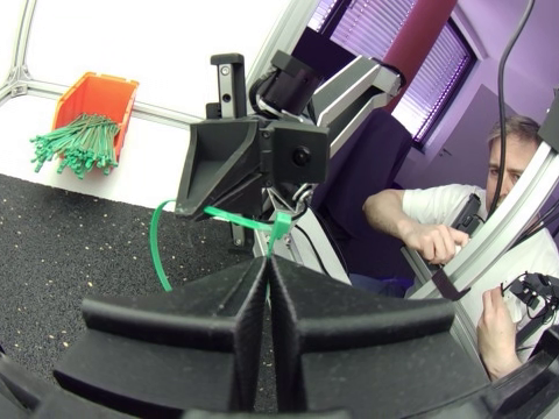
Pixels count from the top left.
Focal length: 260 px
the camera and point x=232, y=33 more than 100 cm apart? Nope
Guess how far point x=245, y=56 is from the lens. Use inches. 25.4
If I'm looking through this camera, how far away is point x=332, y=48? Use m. 1.591
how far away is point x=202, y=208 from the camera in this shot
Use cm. 16.3
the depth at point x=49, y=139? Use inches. 11.0
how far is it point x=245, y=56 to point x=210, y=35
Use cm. 11.9
